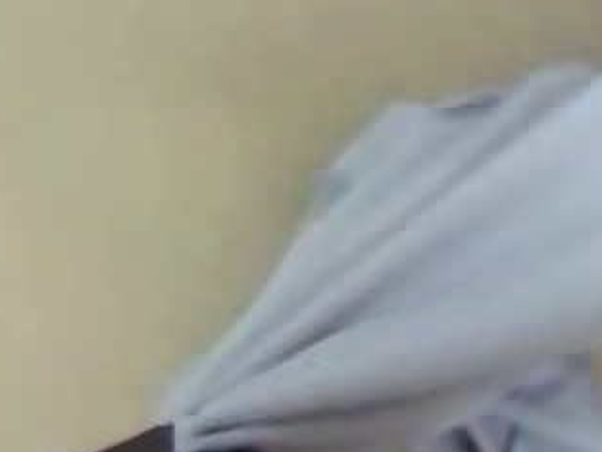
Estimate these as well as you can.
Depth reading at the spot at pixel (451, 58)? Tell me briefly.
The spot at pixel (451, 58) sits about 0.371 meters away.

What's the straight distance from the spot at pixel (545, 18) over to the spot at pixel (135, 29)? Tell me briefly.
Best guess: 0.251 meters.

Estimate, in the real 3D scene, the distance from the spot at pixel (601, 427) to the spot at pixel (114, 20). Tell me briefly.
Looks like 0.352 meters.

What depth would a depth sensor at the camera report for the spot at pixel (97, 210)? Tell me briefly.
The depth is 0.333 meters.

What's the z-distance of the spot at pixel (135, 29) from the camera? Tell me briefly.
0.365 meters.

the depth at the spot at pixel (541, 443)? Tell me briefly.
About 0.304 meters.

